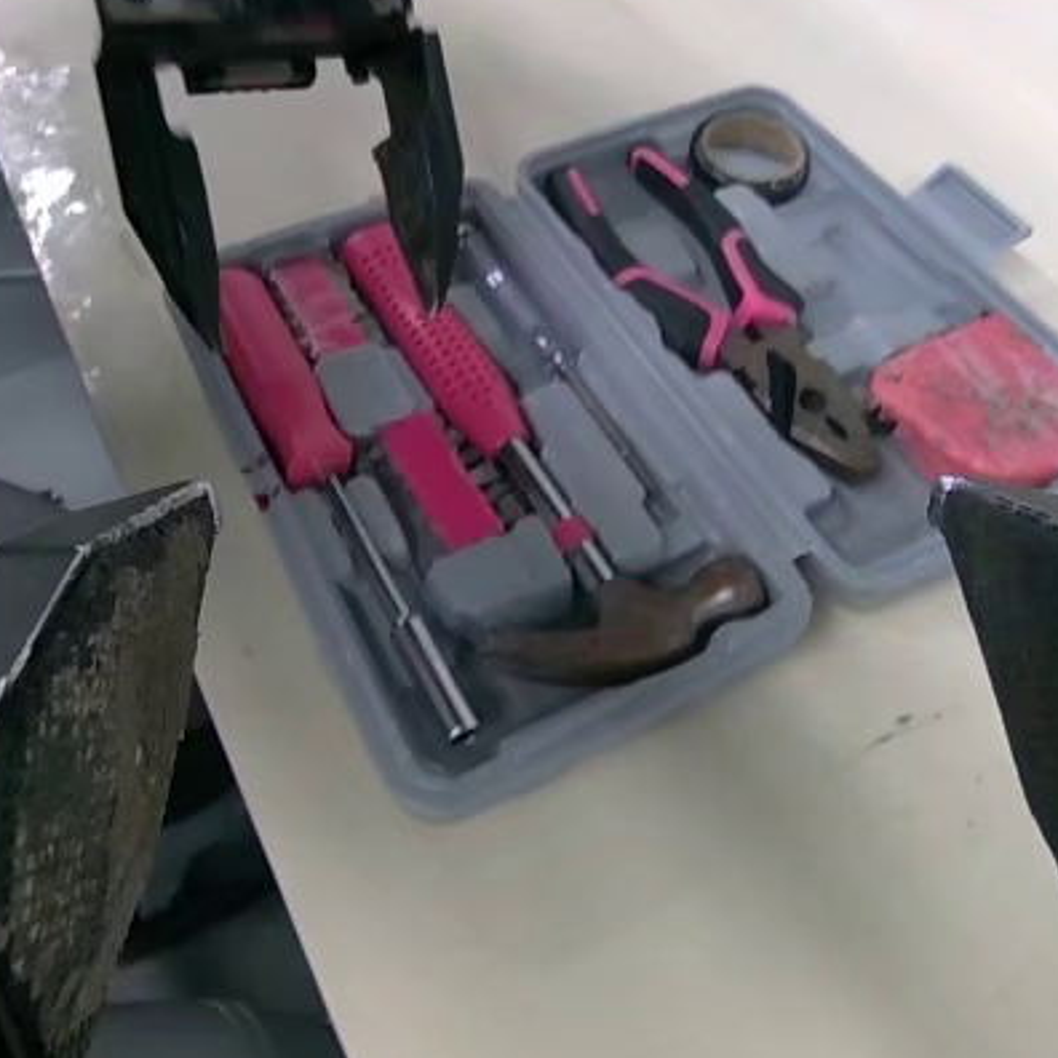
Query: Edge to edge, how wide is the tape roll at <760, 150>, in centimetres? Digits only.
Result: 4.3
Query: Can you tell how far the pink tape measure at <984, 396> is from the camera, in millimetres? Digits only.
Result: 308
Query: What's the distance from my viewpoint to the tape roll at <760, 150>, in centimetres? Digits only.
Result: 38.2
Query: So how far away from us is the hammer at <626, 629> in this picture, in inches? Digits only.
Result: 10.4
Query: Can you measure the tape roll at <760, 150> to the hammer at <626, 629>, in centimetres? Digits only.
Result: 20.6
